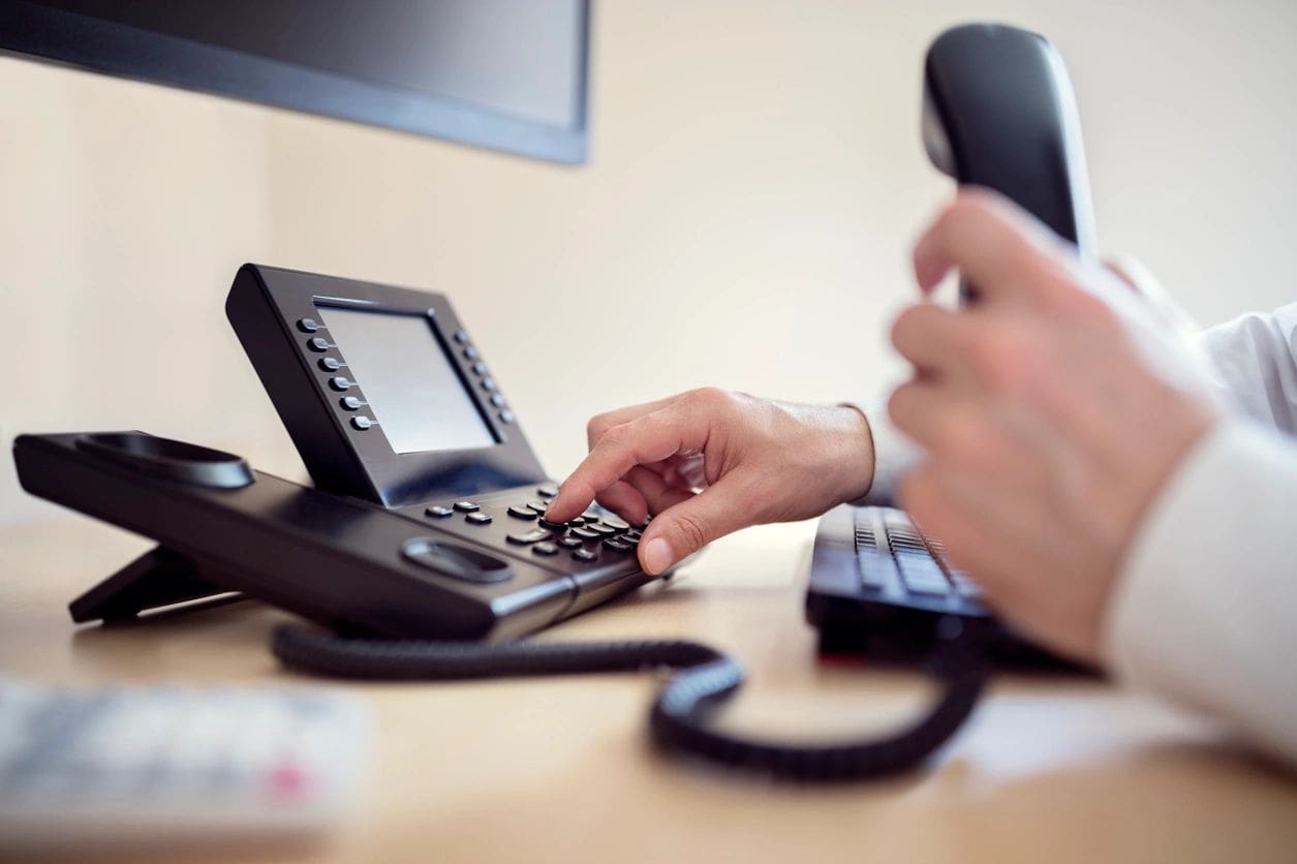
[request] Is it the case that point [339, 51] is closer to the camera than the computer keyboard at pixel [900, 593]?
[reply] no
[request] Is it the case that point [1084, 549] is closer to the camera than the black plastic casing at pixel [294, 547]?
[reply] yes
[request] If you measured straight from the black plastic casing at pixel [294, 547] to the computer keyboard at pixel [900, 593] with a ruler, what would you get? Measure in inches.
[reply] I get 9.4 inches.
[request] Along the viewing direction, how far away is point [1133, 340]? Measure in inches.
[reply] Roughly 17.8 inches from the viewpoint.
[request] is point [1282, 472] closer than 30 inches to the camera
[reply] yes
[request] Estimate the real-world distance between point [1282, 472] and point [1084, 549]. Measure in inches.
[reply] Around 2.5 inches, point to point.
